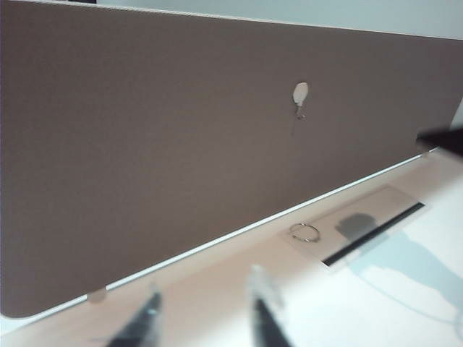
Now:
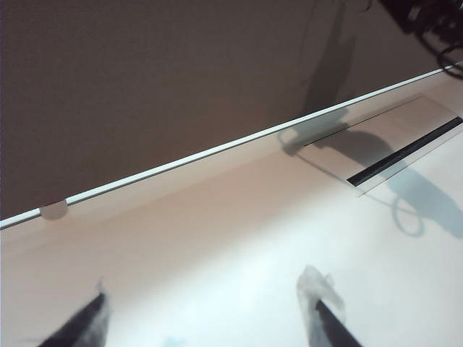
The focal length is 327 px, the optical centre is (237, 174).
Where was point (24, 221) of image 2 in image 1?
[75, 305]
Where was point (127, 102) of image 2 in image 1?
[155, 214]
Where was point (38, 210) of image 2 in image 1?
[86, 296]
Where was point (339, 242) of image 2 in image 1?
[315, 312]
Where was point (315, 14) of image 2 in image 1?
[282, 144]
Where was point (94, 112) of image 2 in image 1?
[133, 223]
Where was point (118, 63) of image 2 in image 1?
[151, 192]
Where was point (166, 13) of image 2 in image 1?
[181, 160]
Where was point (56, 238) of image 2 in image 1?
[100, 316]
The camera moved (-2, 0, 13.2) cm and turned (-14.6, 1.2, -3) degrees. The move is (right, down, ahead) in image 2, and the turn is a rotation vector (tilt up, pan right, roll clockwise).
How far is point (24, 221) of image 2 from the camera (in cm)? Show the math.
Same point in image 1: (75, 305)
Lens distortion: small
Corrected for the turn = (75, 305) rotated by (14.6, -1.2, 3) degrees = (73, 208)
Disparity in x = 73 - 24 = 49 px
Pixels from centre = 73 - 237 = -164 px
Depth = (focal length · move right - pixels from centre · move ahead) / disparity = (327 · (-2) - (-164) · 13.2) / 49 = (-654 - (-2164.8)) / 49 = 1510.8 / 49 = 30.8 cm
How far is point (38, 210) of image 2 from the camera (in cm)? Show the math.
Same point in image 1: (86, 296)
Lens distortion: small
Corrected for the turn = (86, 296) rotated by (14.6, -1.2, 3) degrees = (83, 201)
Disparity in x = 83 - 38 = 45 px
Pixels from centre = 83 - 237 = -154 px
Depth = (focal length · move right - pixels from centre · move ahead) / disparity = (327 · (-2) - (-154) · 13.2) / 45 = (-654 - (-2032.8)) / 45 = 1378.8 / 45 = 30.6 cm
